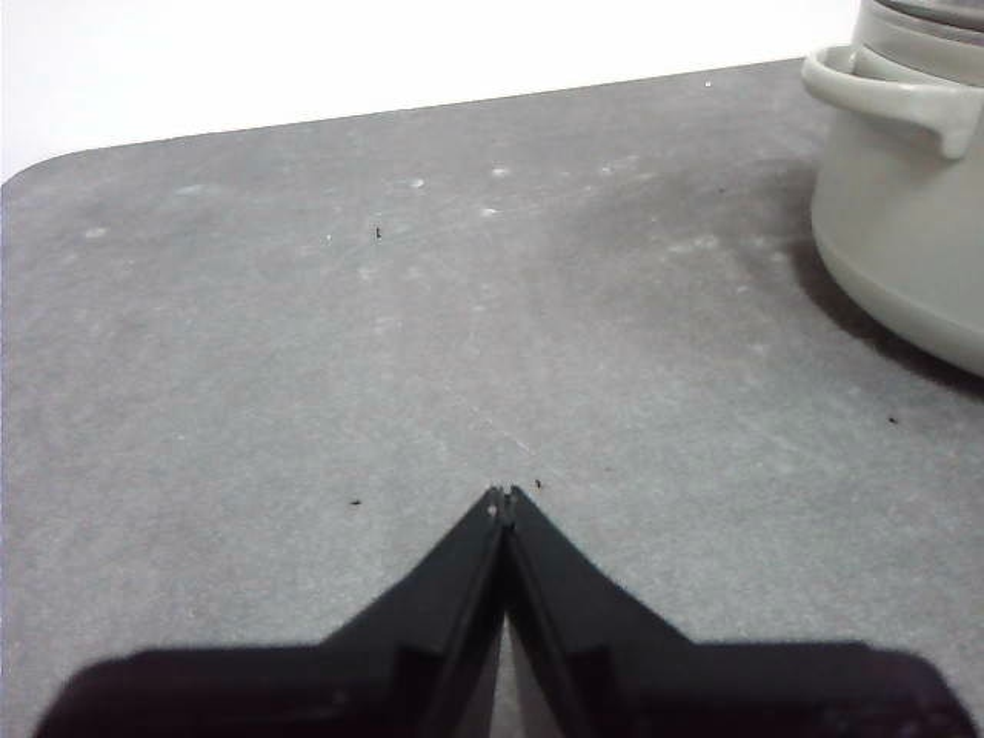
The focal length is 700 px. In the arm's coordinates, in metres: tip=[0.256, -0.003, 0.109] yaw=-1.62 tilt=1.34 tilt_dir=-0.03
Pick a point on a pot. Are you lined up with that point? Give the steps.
Pot: pixel (910, 171)
Where the gripper would land, going straight down: below the picture
Offset right in the picture ≈ 0.156 m
Offset up in the picture ≈ 0.170 m
Picture right, in the arm's axes = (cos(yaw), sin(yaw)) = (cos(-1.62), sin(-1.62)) = (-0.049, -0.999)
Picture up, in the arm's axes = (-sin(yaw), cos(yaw)) = (0.999, -0.049)
Move = offset right × picture right + offset up × picture up = 0.156 × (-0.049, -0.999) + 0.170 × (0.999, -0.049) = (0.162, -0.164) m
Target = tip + move = (0.256, -0.003) + (0.162, -0.164) = (0.418, -0.167) m
Length of the move = √(0.162² + (-0.164)²) = 0.231 m
Lined up (within 0.02 m)? 0.231 ≥ 0.02, so no
